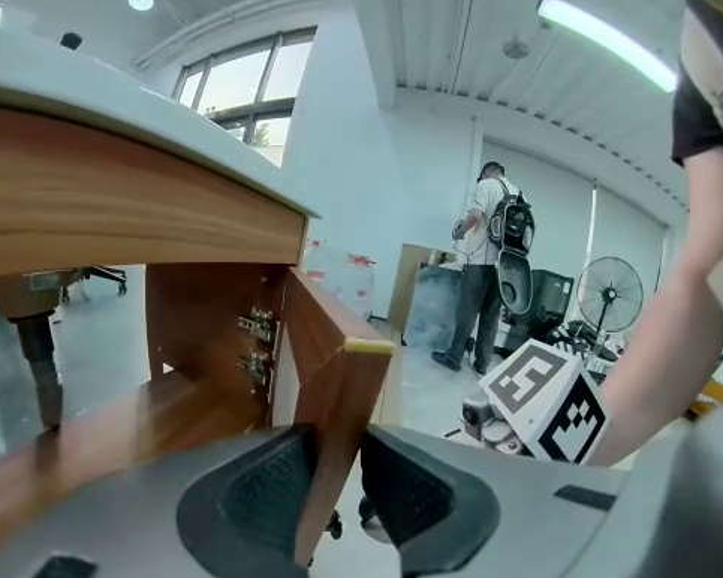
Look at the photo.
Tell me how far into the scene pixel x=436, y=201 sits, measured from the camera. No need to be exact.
2.5 m.
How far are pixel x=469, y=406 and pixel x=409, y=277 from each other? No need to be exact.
2.5 m.
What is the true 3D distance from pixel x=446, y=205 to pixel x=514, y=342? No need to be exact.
1.7 m.
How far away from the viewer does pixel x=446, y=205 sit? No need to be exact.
2.5 m.
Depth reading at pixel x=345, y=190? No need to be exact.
2.7 m.
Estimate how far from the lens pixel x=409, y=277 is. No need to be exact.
2.6 m.
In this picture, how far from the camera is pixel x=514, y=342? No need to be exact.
2.4 m.
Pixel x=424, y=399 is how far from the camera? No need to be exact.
1.2 m.
